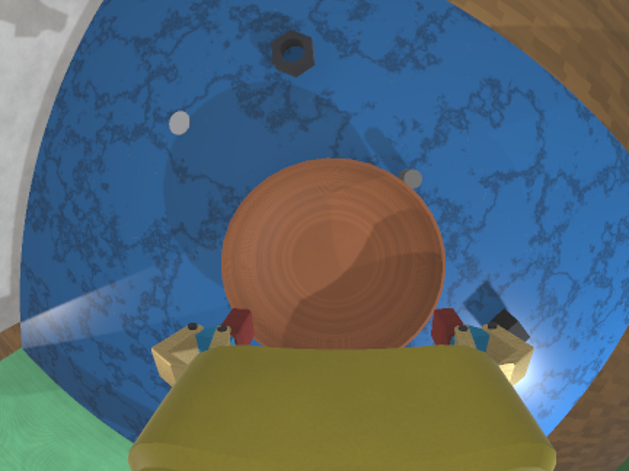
(1) I want to know how far the surface at 558,439 is from the camera.
Options: 1.442 m | 6.567 m | 2.390 m | 3.962 m
Solution: 1.442 m
(2) How much is the distance from the cap at 411,178 to the surface at 197,243?
Options: 0.029 m | 0.227 m | 0.057 m | 0.114 m
Solution: 0.227 m
(3) Estimate depth: the coin at 179,122.
Options: 0.066 m | 0.031 m | 0.289 m | 0.138 m
Solution: 0.289 m
(4) Depth to the surface at 326,172, please.
Options: 0.262 m | 0.932 m | 1.758 m | 0.494 m
Solution: 0.262 m
